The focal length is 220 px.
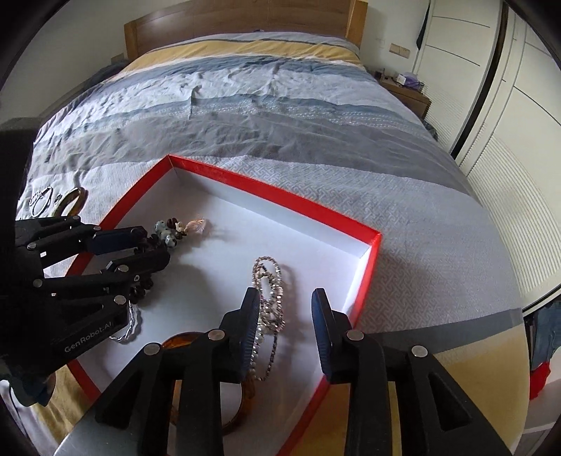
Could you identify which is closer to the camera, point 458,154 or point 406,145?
point 406,145

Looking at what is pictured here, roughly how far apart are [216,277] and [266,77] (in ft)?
1.905

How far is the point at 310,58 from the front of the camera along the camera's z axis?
0.776 m

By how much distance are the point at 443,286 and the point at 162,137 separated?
0.405m

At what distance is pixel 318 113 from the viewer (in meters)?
0.336

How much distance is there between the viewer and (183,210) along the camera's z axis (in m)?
0.184

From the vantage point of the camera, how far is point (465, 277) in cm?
16.4

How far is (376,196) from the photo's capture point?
211mm

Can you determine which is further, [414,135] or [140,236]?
[414,135]

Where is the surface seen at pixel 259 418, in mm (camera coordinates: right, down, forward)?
(-17, 116, 103)

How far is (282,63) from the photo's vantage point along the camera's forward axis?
0.644 metres

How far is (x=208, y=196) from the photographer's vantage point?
0.634ft

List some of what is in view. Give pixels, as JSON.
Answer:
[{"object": "wooden headboard", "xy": [245, 21]}, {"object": "sparkling rhinestone chain", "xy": [268, 301]}]

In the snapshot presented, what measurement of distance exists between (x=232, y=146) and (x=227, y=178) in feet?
0.321

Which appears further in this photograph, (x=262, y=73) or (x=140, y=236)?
(x=262, y=73)

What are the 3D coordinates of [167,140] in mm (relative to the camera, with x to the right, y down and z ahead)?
(-174, -145, 259)

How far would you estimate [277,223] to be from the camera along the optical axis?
0.180m

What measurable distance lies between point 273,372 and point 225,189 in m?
0.149
